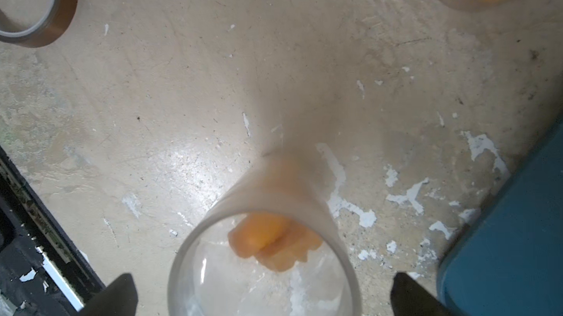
**Say whether the blue tray at column 554, row 191 is left of the gripper.**
nope

**Ignoring left-right and up-down, how far ahead of the fingers along the gripper's pointing direction is the blue tray at column 554, row 191, in inches? Digits only.**
3.3

